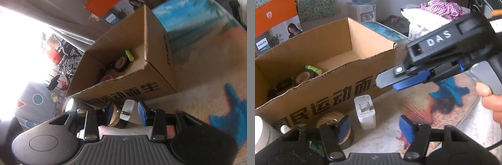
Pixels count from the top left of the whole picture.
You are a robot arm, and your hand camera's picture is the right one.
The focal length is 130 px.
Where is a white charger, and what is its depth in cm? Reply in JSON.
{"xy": [365, 113], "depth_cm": 20.1}
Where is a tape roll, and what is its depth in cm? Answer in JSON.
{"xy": [303, 77], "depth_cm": 32.3}
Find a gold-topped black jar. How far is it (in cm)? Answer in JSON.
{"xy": [326, 118], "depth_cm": 19.8}
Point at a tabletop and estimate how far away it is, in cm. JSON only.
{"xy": [434, 108], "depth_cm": 25.6}
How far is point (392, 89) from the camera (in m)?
0.30
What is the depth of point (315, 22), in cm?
141.9
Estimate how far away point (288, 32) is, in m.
0.80
